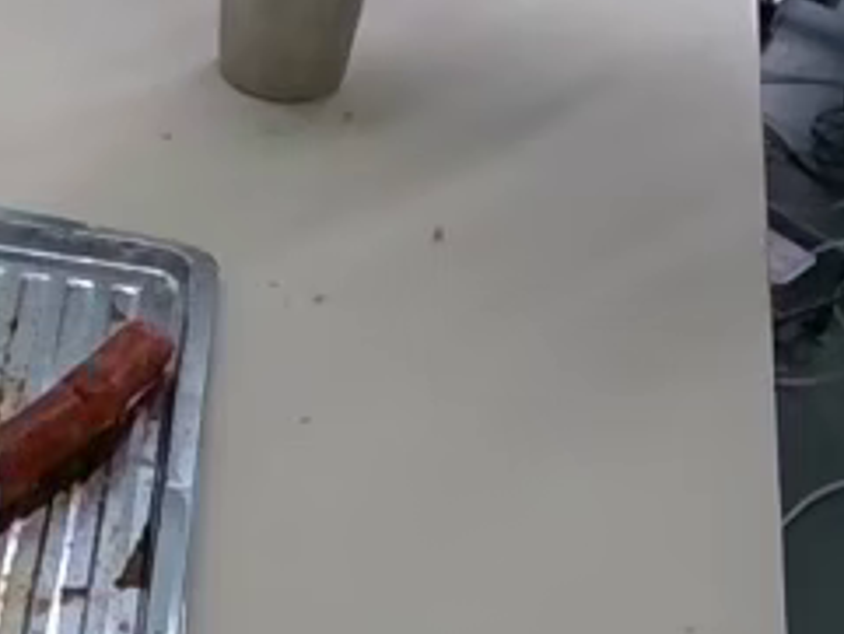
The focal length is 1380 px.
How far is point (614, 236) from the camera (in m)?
0.46
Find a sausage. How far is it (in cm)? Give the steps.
Location: (68, 429)
Edges: (49, 389), (104, 457)
Apparent size = √((104 − 49)² + (457 − 389)²) = 87 px
True size ≈ 2.2 cm
Depth = focal length × true size ÷ apparent size = 1380 × 2.2 ÷ 87 = 34.9 cm
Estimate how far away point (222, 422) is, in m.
0.37
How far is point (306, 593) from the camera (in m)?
0.33
